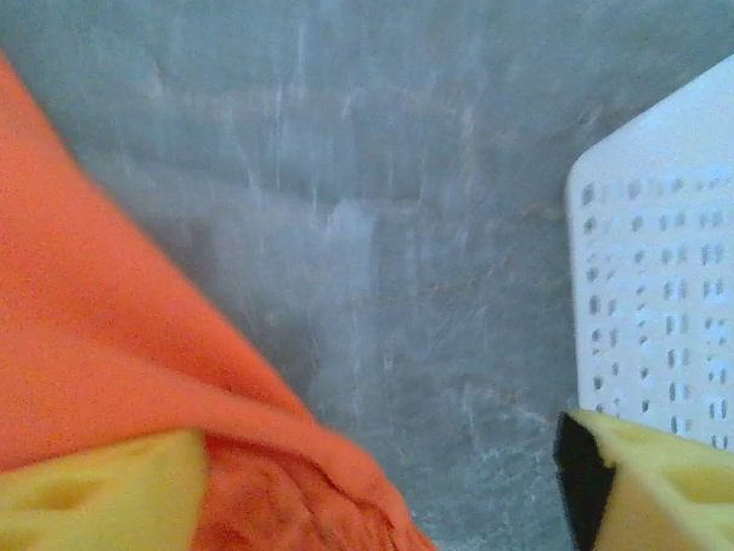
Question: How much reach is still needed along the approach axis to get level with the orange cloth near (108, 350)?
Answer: About 0.02 m

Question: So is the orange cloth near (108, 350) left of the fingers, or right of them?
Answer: Left

